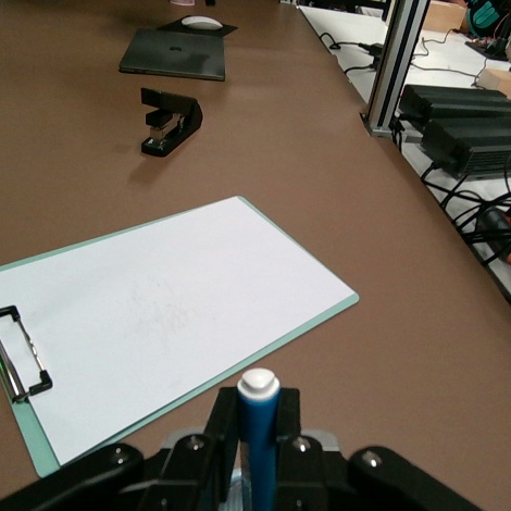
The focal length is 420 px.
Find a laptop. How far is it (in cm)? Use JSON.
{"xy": [166, 53], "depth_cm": 93.8}
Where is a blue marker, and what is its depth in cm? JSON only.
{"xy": [258, 386], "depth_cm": 14.2}
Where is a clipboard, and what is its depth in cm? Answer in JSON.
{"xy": [202, 271], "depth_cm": 43.6}
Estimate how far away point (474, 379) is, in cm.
38.3
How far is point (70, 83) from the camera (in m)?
0.76
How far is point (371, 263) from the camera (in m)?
0.49
